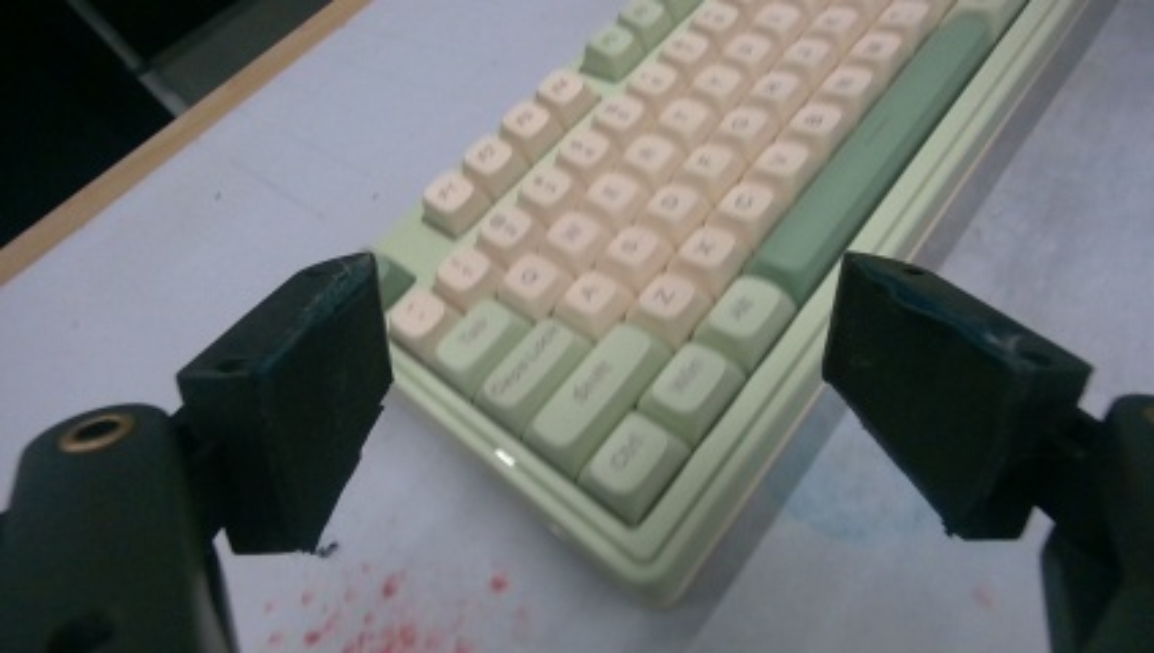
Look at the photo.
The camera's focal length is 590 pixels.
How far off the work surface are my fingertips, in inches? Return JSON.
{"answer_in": 2.8}

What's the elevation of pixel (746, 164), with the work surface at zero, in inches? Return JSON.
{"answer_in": 1.0}

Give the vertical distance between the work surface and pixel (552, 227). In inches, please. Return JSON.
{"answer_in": 1.1}

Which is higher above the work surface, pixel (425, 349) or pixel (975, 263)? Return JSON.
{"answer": "pixel (425, 349)"}

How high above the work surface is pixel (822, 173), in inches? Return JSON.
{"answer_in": 1.1}

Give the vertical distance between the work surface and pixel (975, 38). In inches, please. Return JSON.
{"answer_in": 1.1}

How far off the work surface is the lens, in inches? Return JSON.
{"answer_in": 6.1}

